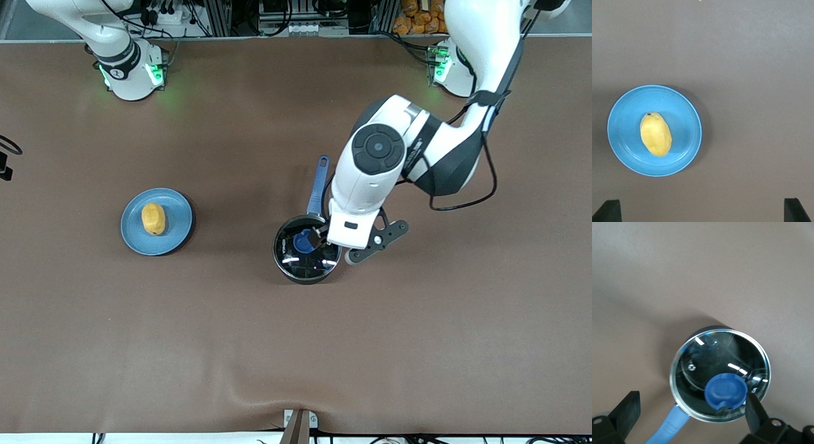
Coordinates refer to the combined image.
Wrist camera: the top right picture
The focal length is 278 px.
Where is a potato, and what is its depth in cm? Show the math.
Position in the image: (656, 135)
Opposite edges: (645, 115), (665, 154)
Apparent size = √((665 - 645)² + (154 - 115)²) = 44 px
Physical size ≈ 8.7 cm
Depth = focal length × physical size / apparent size = 278 × 8.7 / 44 = 55.0 cm
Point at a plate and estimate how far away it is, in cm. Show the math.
Position in the image: (625, 144)
Opposite edges: (607, 130), (701, 130)
Apparent size = 701 - 607 = 94 px
Physical size ≈ 19.9 cm
Depth = focal length × physical size / apparent size = 278 × 19.9 / 94 = 58.9 cm
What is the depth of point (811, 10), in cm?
54.5
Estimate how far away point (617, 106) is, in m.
0.568
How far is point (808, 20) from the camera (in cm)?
54.8
